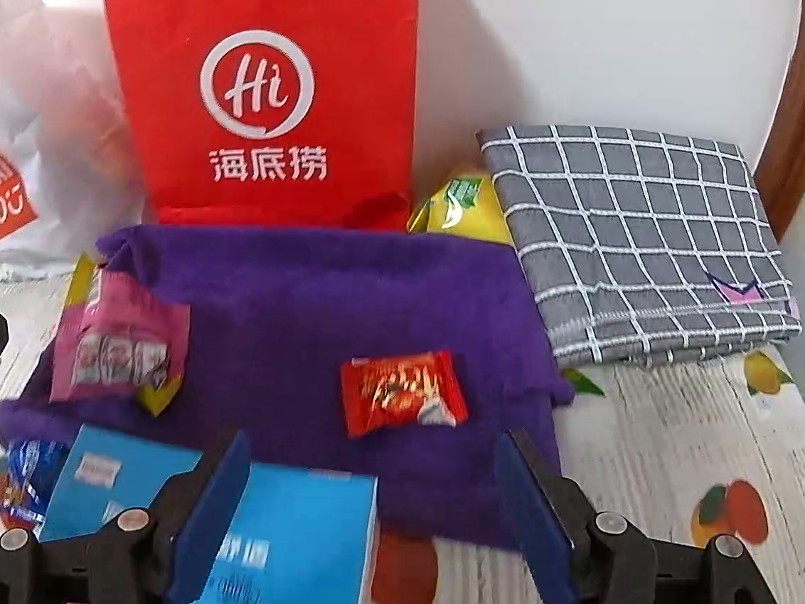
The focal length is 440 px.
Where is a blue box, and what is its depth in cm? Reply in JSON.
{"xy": [286, 570], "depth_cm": 14.6}
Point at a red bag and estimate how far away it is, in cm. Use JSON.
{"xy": [268, 87], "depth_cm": 27.0}
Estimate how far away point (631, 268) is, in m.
0.313
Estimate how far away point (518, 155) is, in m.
0.352
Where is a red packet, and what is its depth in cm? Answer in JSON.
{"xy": [403, 393], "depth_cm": 25.0}
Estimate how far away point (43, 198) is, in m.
0.290
